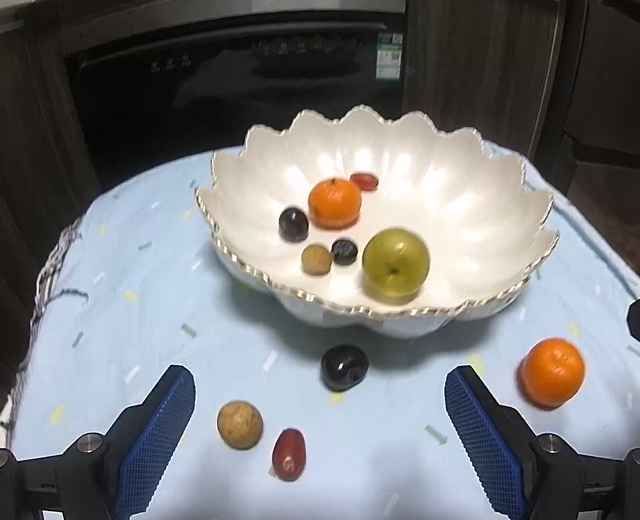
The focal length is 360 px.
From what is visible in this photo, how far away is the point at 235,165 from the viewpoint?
30.8cm

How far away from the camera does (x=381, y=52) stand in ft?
1.712

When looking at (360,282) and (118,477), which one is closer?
(118,477)

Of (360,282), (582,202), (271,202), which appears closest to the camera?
(360,282)

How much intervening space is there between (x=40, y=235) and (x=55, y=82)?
0.274m

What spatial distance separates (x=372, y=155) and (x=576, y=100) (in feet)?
1.663

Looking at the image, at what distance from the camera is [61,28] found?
392 millimetres

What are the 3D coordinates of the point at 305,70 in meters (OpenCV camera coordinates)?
(-0.024, -0.311, 0.534)

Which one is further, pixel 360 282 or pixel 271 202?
pixel 271 202

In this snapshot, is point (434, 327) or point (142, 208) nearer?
point (434, 327)

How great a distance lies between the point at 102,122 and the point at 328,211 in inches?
19.91

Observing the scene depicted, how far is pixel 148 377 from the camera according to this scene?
0.690 ft

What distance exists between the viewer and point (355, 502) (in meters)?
0.157

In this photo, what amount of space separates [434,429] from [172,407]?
15.6 cm

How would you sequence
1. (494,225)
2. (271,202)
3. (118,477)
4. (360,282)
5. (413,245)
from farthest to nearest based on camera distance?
1. (271,202)
2. (494,225)
3. (360,282)
4. (413,245)
5. (118,477)

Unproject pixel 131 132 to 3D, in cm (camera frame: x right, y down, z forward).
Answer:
(-33.8, -23.2, 55.8)

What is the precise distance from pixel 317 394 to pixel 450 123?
594 millimetres

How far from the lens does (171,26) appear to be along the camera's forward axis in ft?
1.463

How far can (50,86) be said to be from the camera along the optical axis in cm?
45.2

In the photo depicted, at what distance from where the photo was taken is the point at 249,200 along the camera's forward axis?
0.311m

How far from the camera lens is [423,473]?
167mm

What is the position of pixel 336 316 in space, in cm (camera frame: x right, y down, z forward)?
(0.9, 2.9, 18.7)

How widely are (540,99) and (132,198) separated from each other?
0.747 m
